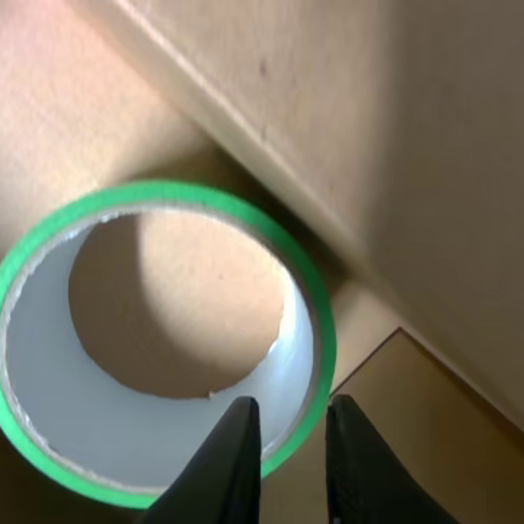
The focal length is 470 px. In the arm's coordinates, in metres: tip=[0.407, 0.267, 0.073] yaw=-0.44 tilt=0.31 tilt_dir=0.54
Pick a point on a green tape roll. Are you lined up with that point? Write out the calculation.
Green tape roll: at (128, 198)
Spot straight below the gripper: (254, 319)
Error right in the picture ≈ -0.033 m
Error up in the picture ≈ 0.045 m
Picture right, in the arm's axes = (cos(yaw), sin(yaw)) = (cos(-0.44), sin(-0.44)) = (0.905, -0.426)
Picture up, in the arm's axes = (-sin(yaw), cos(yaw)) = (0.426, 0.905)
Move = error right * picture right + error up * picture up = -0.033 * (0.905, -0.426) + 0.045 * (0.426, 0.905) = (-0.011, 0.055) m
New position = tip + move = (0.407, 0.267) + (-0.011, 0.055) = (0.396, 0.322) m
Distance to move = sqrt((-0.011)^2 + 0.055^2) = 0.056 m
Lined up (within 0.02 m)? 0.056 >= 0.02, so no
